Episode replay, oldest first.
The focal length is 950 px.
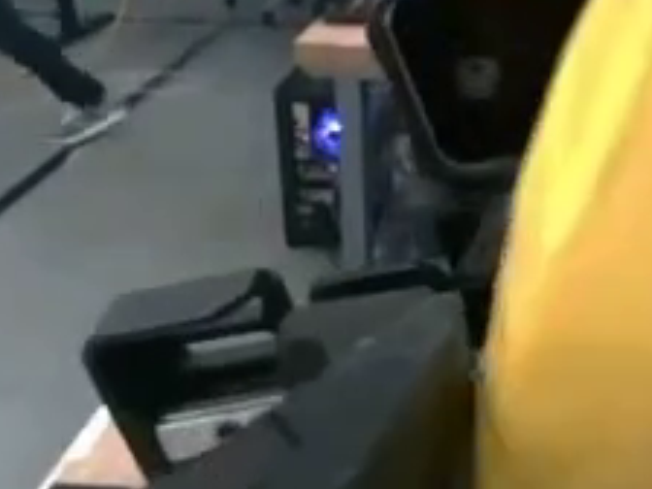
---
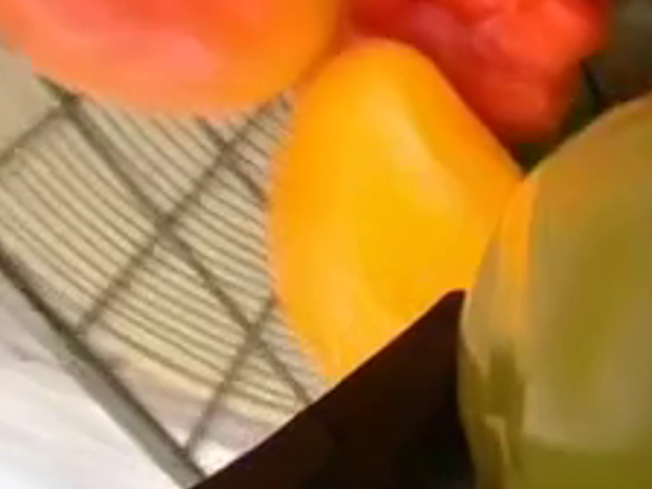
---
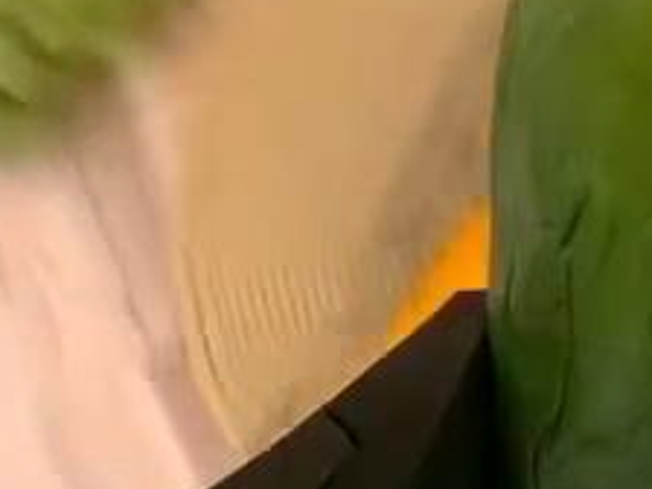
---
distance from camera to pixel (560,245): 7.9 centimeters
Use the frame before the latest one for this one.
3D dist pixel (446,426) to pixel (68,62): 9.7 centimeters
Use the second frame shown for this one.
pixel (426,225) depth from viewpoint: 17.2 centimeters
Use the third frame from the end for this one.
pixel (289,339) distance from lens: 17.0 centimeters
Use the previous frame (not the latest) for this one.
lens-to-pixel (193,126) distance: 28.5 centimeters
